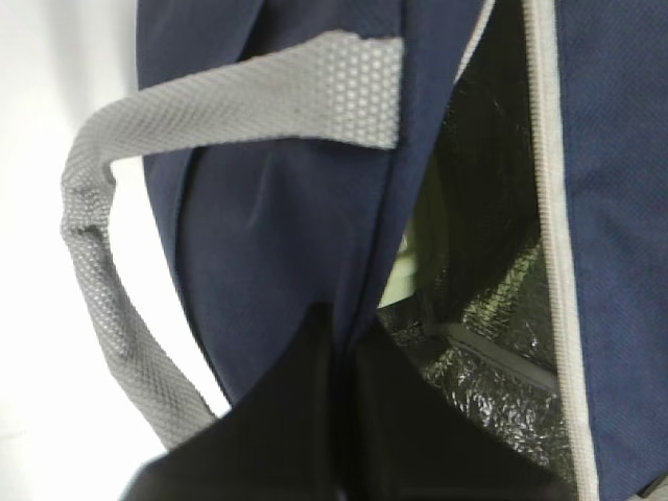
distance camera to point (61,443) (centimetres): 32.7
camera range to point (49,53) (centimetres): 29.4
Euclidean point (143,254)–point (61,443) (centimetres): 13.1
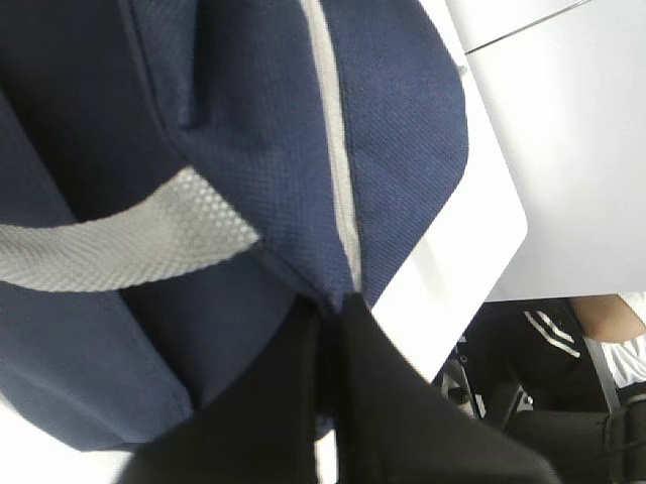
distance camera to point (599,276) (centimetres): 76.2
camera range to point (469,361) (centimetres): 109.5
Euclidean point (599,276)–point (575,387) (centimetres): 25.8
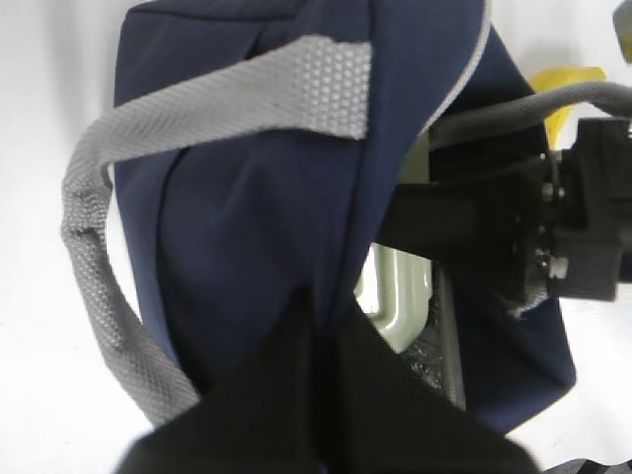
distance camera to point (610,66) (centimetres): 39.8
camera range to point (52,375) (centimetres): 31.6
Euclidean point (610,66)–point (95,367) (centimetres): 45.1
